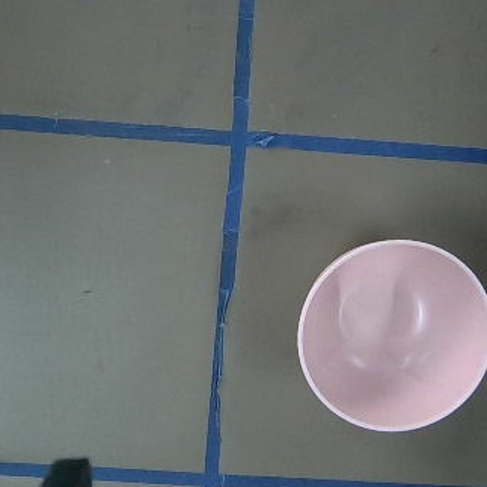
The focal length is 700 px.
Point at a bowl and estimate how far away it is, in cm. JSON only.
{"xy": [398, 315], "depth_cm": 47.4}
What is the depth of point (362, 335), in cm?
47.5
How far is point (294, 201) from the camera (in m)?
0.46
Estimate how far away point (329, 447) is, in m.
0.49
